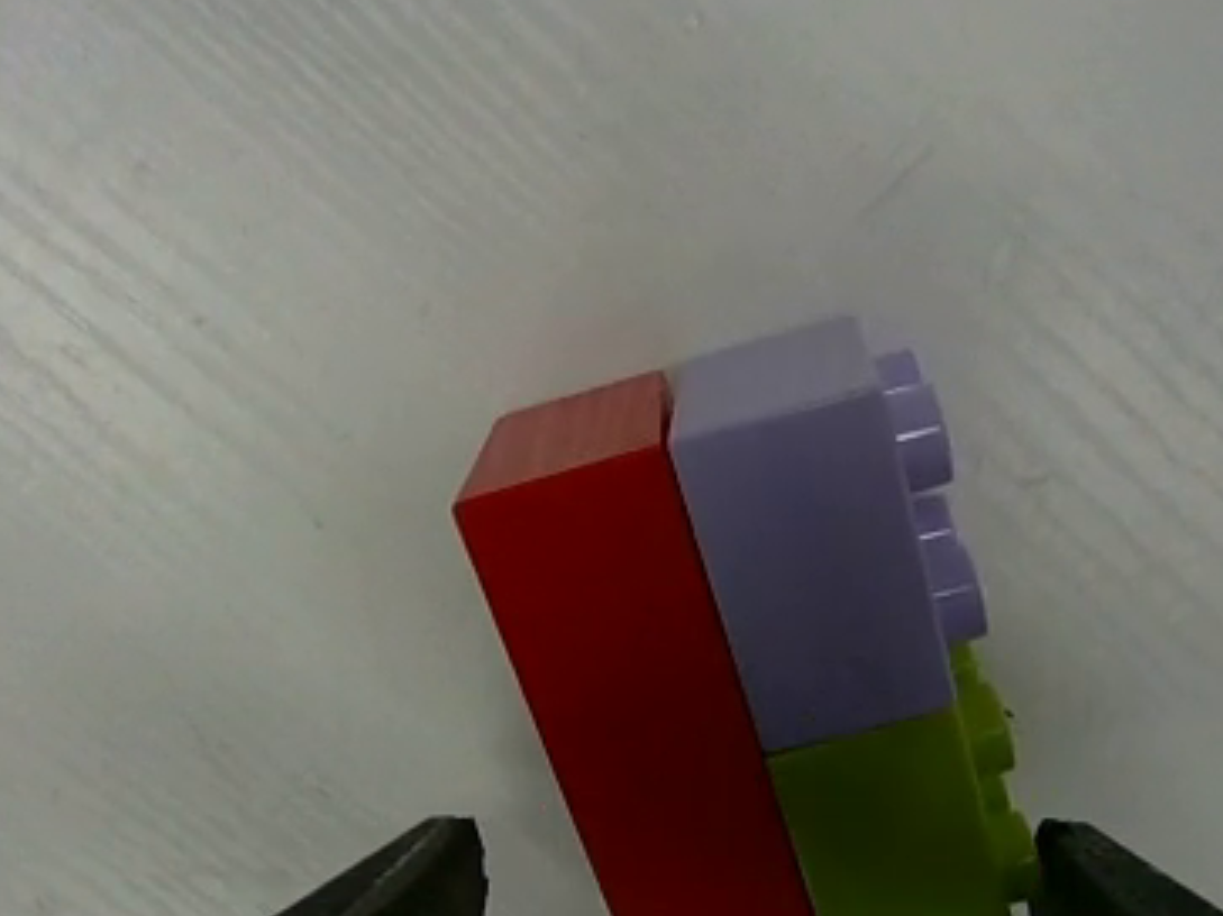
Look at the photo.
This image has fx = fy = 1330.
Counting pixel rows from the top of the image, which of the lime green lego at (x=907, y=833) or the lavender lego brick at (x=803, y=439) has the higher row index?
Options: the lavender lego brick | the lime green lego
the lime green lego

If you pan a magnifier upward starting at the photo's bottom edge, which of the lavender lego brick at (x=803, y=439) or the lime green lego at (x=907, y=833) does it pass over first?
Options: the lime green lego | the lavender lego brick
the lime green lego

